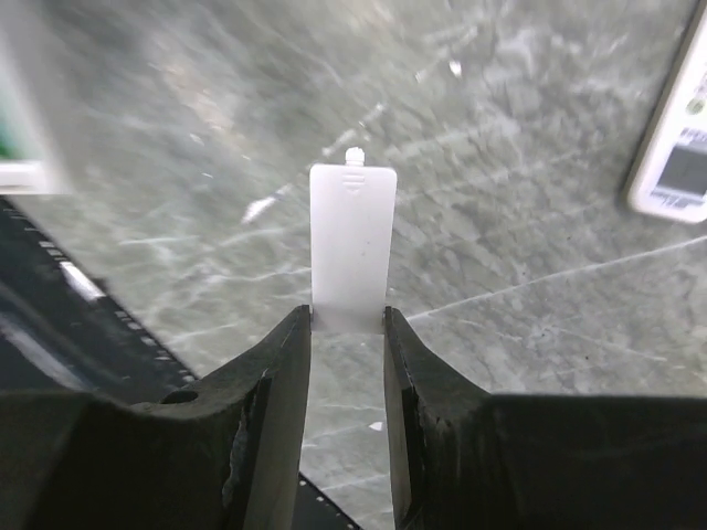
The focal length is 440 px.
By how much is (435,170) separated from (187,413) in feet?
0.731

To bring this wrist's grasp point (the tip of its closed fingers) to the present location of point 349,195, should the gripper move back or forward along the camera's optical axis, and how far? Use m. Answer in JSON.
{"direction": "back", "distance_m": 0.020}

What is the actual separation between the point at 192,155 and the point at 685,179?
280mm

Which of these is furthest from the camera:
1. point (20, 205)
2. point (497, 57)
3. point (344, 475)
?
point (344, 475)

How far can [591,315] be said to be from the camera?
0.955 feet

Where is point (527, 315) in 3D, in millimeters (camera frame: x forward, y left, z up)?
(291, -111, -35)

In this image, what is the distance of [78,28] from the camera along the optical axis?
0.233 metres

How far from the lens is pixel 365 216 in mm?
133

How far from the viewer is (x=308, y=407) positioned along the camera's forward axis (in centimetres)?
31.4

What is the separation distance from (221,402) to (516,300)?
25.0 cm

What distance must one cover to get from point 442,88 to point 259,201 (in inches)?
4.93

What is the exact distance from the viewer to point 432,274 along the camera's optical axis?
28.1 cm

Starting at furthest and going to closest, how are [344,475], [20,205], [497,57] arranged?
[344,475] > [20,205] > [497,57]

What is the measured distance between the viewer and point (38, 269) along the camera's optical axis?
0.277 m

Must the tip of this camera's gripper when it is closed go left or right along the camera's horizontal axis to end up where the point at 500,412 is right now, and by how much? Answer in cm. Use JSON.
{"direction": "right", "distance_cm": 1.6}

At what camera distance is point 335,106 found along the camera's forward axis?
0.247 meters

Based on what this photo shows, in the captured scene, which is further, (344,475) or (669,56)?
(344,475)

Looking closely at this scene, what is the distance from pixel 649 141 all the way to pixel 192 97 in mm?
256

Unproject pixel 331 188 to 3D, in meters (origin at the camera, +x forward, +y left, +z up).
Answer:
(0.128, 0.009, 0.022)

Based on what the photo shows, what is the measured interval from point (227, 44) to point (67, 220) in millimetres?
147

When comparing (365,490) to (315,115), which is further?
(365,490)

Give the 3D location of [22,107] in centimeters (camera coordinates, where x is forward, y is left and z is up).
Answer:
(24.6, 19.4, 8.9)

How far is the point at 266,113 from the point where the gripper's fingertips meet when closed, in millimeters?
151

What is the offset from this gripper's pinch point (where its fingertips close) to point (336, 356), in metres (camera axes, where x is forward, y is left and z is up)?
(0.151, 0.012, -0.045)

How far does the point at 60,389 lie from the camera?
0.991ft

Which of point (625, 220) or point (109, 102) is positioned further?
point (625, 220)

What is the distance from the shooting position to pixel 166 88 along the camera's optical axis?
243mm
